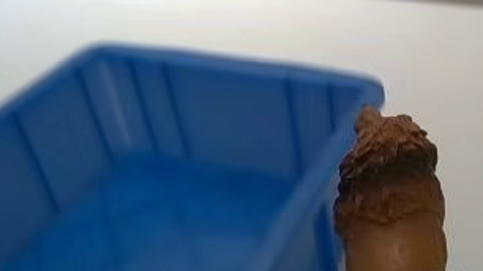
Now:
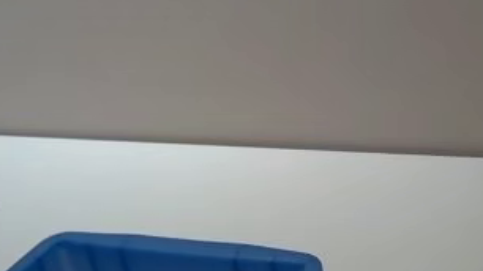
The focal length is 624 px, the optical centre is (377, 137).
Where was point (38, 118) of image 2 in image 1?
out of view
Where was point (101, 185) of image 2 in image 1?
[144, 17]
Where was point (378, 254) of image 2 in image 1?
[436, 101]
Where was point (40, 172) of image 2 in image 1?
[81, 1]
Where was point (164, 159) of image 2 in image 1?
out of view
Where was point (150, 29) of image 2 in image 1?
out of view
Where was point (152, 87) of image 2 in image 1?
out of view
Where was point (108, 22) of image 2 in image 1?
out of view
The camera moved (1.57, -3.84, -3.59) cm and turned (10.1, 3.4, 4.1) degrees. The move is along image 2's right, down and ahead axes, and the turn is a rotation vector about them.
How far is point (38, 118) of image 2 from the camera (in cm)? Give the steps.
Match in image 1: out of view, so can't triangulate
Depth by eye ≈ 68.1 cm
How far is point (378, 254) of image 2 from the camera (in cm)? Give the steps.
Match in image 1: (436, 101)
Lens distortion: small
With the camera's turn undone = (436, 101) rotated by (-10.1, -3.4, -4.1) degrees = (400, 208)
Parallax in y = 208 - 254 = -46 px
Pixels from centre = 208 - 137 = 71 px
Depth = (focal length × move down - pixels from centre × move ahead) / parallax = (624 × (-3.84) - 71 × (-3.59)) / (-46) = (-2396.16 - (-254.89)) / (-46) = -2141.27 / (-46) = 46.5 cm
